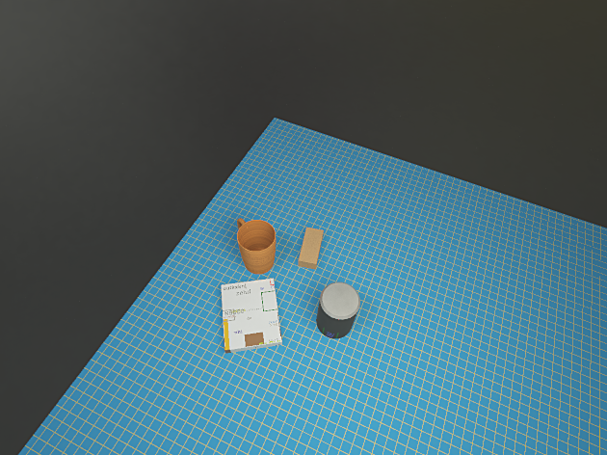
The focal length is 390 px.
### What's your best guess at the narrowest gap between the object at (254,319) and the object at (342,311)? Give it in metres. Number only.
0.07

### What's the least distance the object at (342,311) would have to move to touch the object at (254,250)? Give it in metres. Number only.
0.14

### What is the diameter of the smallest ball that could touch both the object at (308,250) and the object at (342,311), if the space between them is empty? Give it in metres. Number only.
0.09

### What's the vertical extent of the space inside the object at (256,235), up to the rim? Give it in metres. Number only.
0.10

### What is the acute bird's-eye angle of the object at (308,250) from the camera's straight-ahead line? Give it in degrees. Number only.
8

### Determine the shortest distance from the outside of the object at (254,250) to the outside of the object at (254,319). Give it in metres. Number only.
0.02

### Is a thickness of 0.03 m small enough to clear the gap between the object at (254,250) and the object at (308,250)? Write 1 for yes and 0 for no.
1

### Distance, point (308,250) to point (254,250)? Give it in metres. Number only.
0.12

